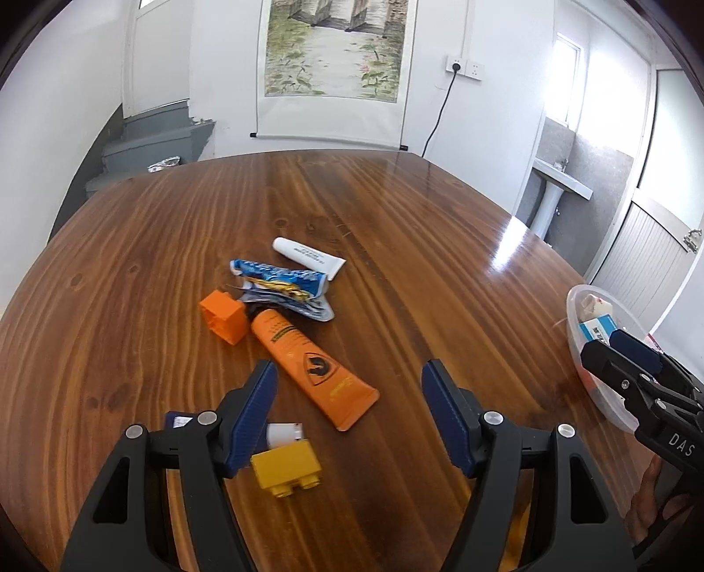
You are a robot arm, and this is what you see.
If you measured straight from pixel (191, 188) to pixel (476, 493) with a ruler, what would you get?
approx. 56.8 centimetres
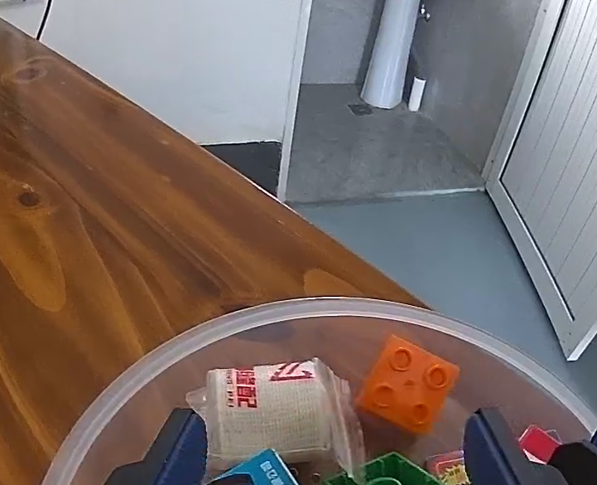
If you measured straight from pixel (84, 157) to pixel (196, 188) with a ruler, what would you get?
approx. 9.1 centimetres
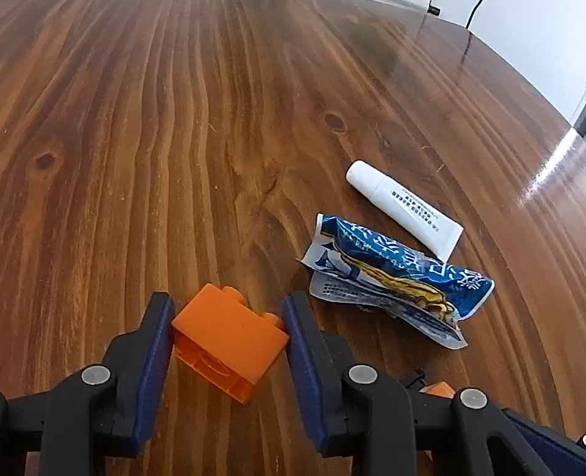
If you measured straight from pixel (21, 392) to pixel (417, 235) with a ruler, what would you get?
approx. 21.3 centimetres
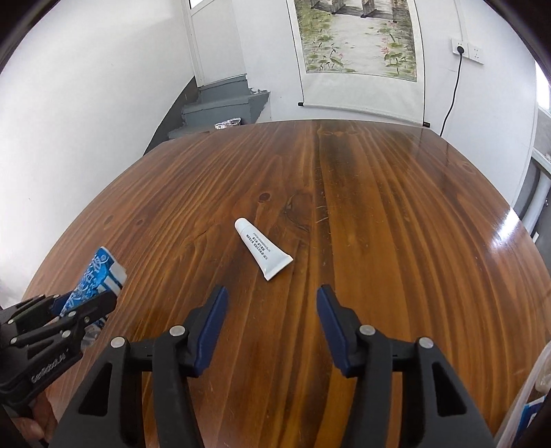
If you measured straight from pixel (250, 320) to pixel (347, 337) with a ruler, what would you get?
approx. 10.3 centimetres
